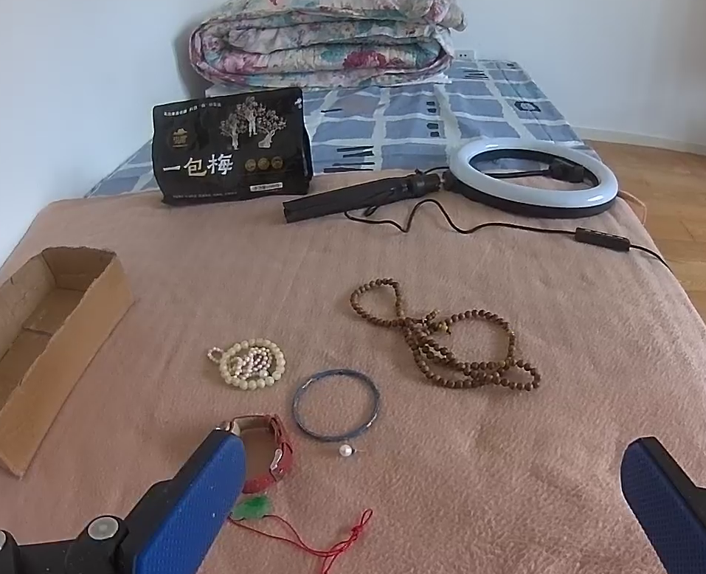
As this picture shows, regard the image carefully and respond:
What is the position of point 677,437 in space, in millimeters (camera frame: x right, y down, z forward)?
(248, 118, 273)

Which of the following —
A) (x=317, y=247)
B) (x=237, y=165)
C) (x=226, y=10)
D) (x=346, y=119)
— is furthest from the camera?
(x=226, y=10)

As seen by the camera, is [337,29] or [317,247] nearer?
[317,247]

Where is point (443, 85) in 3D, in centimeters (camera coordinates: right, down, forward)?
(23.0, -55.1, 113.8)

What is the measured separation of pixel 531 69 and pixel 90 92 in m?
1.44

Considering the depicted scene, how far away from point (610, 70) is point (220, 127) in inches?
59.81

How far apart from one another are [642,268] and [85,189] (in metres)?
1.00

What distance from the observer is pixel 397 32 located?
104.2 centimetres

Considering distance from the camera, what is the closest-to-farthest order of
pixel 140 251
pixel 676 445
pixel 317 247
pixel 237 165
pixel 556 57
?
pixel 676 445 < pixel 317 247 < pixel 140 251 < pixel 237 165 < pixel 556 57

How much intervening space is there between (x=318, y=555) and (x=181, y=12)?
4.473ft

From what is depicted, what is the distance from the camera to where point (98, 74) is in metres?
0.81

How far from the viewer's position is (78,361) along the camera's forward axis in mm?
392

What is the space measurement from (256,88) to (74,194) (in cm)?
59.5

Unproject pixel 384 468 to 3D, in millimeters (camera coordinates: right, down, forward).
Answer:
(19, 126, 299)

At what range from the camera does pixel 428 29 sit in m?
1.02

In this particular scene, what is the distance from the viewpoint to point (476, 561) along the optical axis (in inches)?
9.30

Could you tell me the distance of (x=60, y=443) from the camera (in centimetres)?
33.6

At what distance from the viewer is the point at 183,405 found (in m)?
0.36

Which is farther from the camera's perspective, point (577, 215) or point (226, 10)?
point (226, 10)

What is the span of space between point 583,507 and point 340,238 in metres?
0.39

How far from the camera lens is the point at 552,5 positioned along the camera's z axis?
1296 millimetres

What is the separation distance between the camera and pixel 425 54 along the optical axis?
1.09 m

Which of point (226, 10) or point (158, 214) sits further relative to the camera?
point (226, 10)
